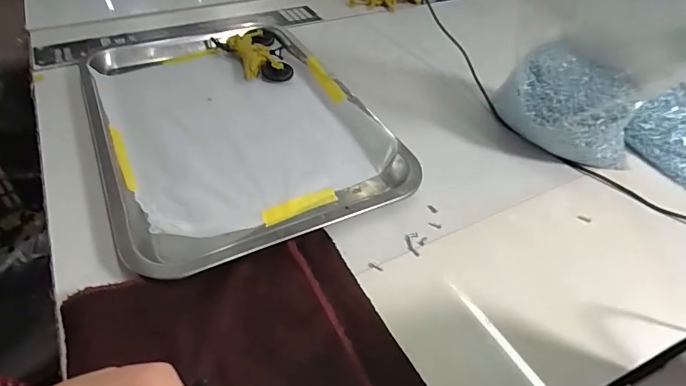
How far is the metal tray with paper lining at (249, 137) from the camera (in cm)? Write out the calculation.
Endpoints: (109, 227), (419, 162)
Physical span ≈ 33.0 cm
Span in the image = sqrt((419 - 109)^2 + (227 - 162)^2) = 317 px
Focal length ≈ 400 px
Distance = focal length * physical span / span in the image = 400 * 33.0 / 317 = 41.6 cm
